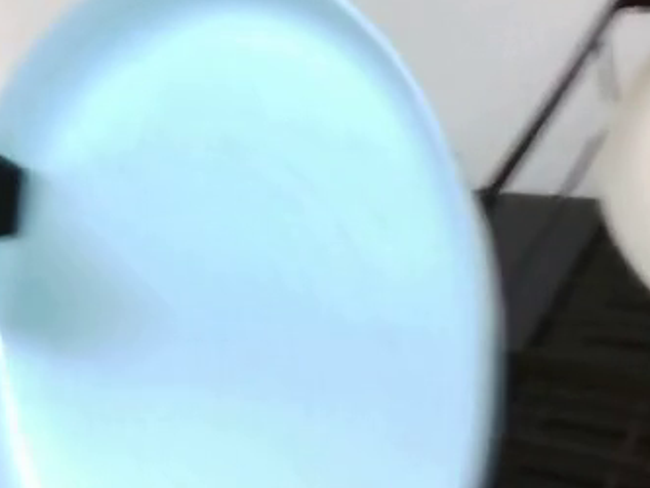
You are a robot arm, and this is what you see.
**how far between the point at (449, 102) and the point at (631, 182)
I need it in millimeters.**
About 230 mm.

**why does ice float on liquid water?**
Ice is less dense than liquid water because its molecules spread out into an open crystal structure when it freezes.

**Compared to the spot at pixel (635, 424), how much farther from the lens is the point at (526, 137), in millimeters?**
About 101 mm.

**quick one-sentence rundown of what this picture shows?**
A blurry close-up of a big, smooth, pale blue rounded object filling most of the view, with a pale rounded shape at the right edge, dark slatted-looking surfaces, a thin dark bar and a light wall behind.

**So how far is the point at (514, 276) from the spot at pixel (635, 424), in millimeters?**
About 126 mm.

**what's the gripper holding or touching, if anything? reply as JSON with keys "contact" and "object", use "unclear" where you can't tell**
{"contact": "unclear", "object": "unclear"}

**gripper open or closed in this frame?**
can't tell from this view

